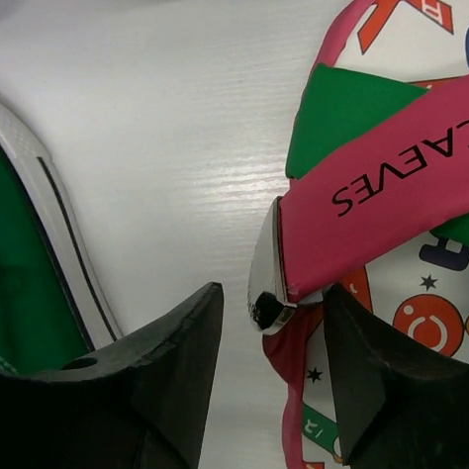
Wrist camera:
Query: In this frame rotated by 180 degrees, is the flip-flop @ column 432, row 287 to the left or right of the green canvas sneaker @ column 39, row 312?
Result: left
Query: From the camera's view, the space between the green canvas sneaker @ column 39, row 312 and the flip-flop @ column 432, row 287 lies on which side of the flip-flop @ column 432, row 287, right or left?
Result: left
